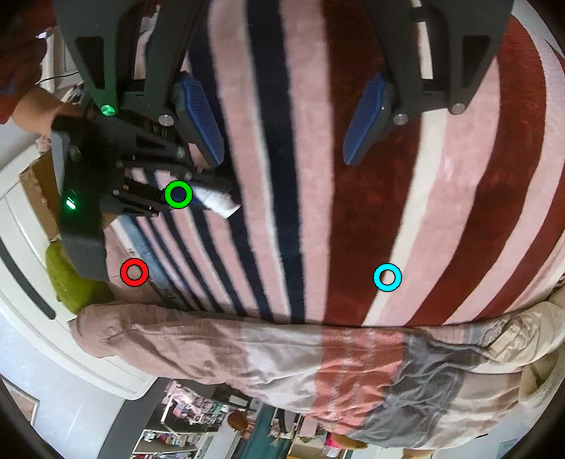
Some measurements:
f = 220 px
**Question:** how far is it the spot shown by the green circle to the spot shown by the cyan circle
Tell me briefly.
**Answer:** Around 10.3 in.

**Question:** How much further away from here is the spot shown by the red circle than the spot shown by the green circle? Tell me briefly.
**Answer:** Just about 12.0 in.

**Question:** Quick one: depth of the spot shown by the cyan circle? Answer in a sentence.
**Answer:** The spot shown by the cyan circle sits about 9.7 in away.

